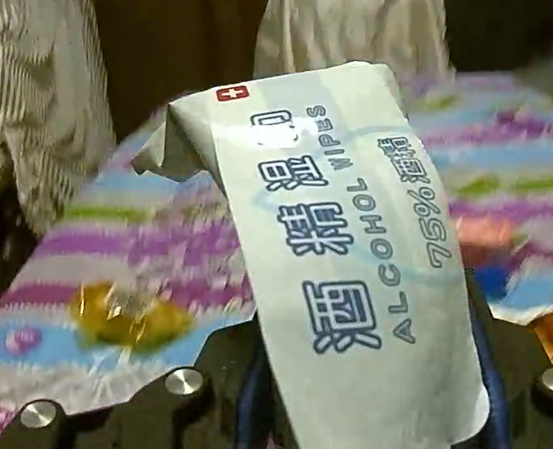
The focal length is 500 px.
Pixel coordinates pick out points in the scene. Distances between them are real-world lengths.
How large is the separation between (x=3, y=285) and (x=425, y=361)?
4.309 ft

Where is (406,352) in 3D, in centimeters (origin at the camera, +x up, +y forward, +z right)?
(-2.1, 7.7, 2.0)

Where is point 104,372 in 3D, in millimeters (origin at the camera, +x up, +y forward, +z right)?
(-119, 371, -140)

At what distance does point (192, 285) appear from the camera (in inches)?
19.40

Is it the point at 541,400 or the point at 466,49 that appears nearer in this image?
the point at 541,400

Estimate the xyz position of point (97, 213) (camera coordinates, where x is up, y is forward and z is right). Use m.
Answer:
(0.010, 0.677, -0.255)

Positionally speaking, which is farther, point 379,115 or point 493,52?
point 493,52

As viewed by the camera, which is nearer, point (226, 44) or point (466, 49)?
point (466, 49)

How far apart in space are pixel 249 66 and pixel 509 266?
74.12 inches

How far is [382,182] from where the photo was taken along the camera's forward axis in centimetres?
8.9

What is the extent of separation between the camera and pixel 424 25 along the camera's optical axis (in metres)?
1.570

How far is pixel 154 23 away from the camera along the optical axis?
8.237 feet

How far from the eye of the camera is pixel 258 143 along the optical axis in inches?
3.73

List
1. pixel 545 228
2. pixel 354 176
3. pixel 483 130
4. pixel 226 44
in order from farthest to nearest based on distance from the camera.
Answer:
pixel 226 44, pixel 483 130, pixel 545 228, pixel 354 176

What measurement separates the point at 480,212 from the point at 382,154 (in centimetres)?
52.1

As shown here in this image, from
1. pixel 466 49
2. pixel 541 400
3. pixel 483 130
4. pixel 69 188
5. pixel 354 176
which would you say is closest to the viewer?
pixel 541 400

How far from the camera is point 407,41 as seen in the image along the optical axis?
5.187 feet

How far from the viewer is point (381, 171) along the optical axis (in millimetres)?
91

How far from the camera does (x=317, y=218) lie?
0.281 ft

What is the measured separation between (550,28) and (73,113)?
1789mm

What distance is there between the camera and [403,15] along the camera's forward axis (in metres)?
1.556

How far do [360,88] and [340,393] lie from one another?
63 millimetres

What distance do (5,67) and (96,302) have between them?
1.177m
